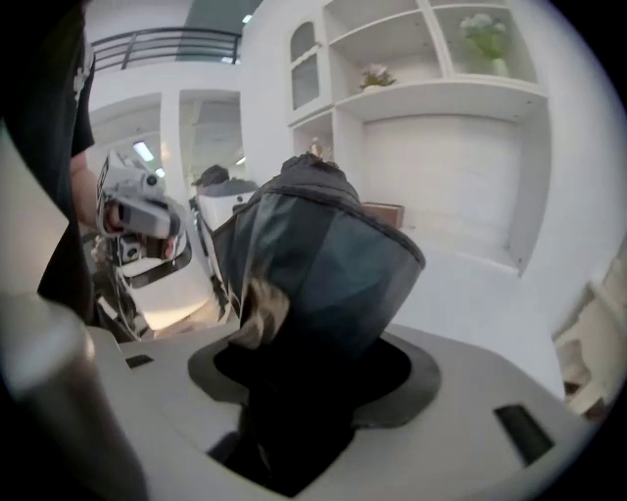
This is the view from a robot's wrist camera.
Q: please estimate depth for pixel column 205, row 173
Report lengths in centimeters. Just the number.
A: 111
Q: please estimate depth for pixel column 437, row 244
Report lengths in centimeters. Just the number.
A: 42
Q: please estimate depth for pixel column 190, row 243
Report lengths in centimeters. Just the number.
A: 91
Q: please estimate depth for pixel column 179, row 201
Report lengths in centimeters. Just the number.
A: 107
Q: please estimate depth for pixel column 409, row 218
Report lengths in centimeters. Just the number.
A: 63
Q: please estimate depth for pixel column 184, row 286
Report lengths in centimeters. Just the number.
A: 81
